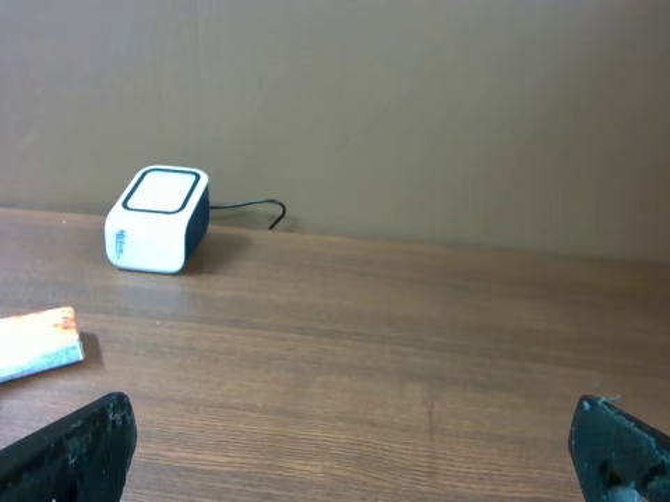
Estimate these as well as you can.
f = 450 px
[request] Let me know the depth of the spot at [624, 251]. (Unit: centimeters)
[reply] 62.7
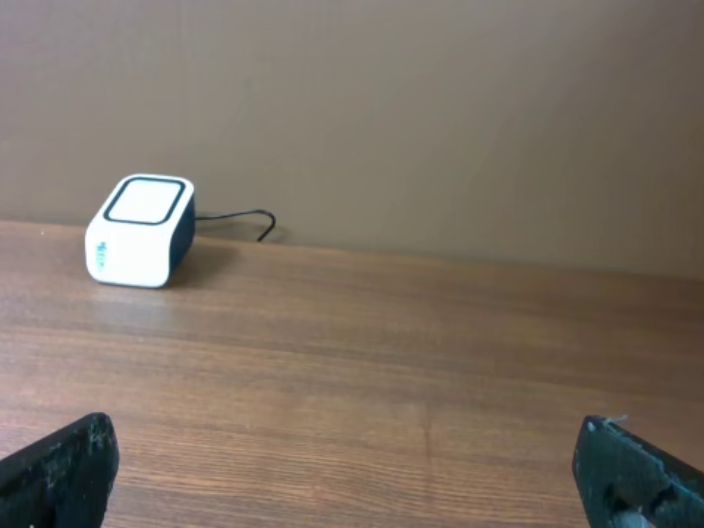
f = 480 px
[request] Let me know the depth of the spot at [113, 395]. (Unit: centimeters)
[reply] 35.5
